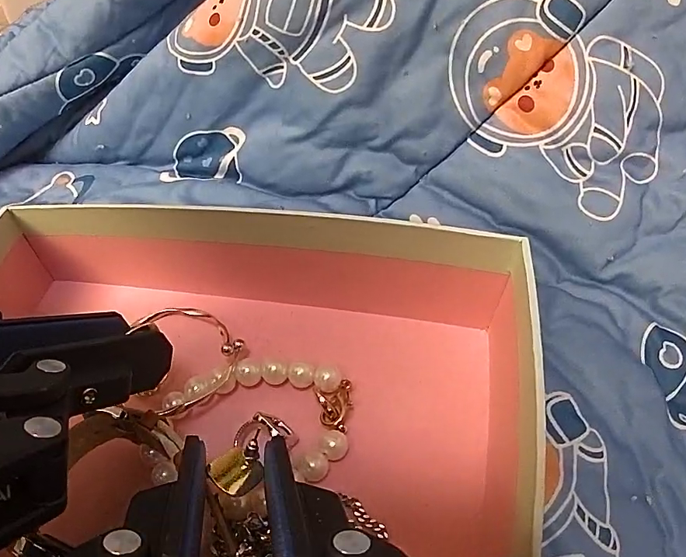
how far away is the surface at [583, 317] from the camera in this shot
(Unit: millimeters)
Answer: 182
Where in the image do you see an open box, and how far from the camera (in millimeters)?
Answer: [263, 219], 152 millimeters
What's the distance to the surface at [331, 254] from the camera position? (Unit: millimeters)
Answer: 160
